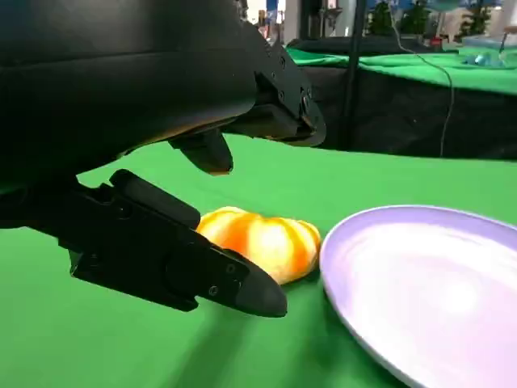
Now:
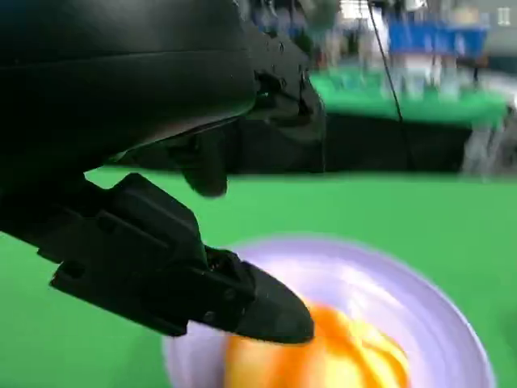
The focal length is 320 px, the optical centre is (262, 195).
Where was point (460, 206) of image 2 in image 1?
out of view
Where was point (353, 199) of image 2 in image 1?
[487, 180]
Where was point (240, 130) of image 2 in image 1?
[355, 107]
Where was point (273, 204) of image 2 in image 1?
[398, 177]
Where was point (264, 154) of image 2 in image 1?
[377, 134]
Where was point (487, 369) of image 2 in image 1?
out of view
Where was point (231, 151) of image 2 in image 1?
[343, 128]
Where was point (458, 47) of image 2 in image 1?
out of view
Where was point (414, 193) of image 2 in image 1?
out of view
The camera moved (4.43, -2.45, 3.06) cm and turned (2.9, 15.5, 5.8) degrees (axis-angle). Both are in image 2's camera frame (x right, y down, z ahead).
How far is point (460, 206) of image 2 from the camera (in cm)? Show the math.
In image 1: out of view, so can't triangulate
Depth ~ 41.3 cm
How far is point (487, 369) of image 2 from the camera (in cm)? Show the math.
In image 1: out of view, so can't triangulate
Depth ~ 18.0 cm
